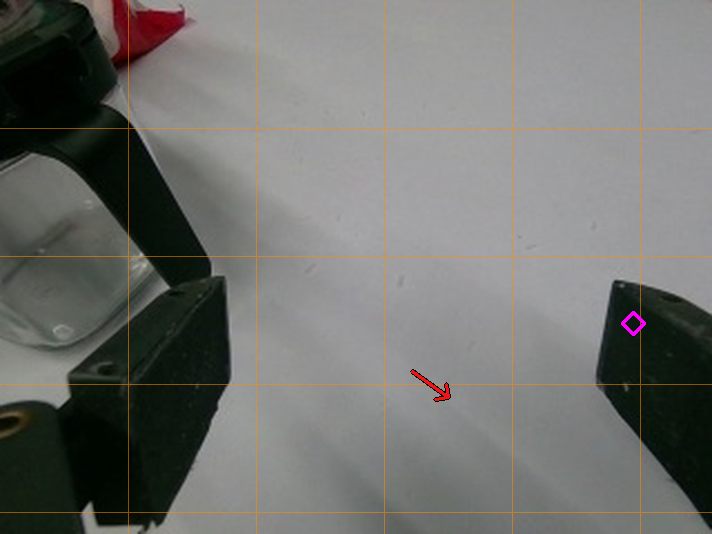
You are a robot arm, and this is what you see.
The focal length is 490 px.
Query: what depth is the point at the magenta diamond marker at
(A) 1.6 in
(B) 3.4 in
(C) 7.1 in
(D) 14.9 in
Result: (B) 3.4 in
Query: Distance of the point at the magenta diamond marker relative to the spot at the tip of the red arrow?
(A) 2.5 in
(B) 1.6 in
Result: (A) 2.5 in
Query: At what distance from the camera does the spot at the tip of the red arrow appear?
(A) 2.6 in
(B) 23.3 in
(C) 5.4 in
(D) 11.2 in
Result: (C) 5.4 in
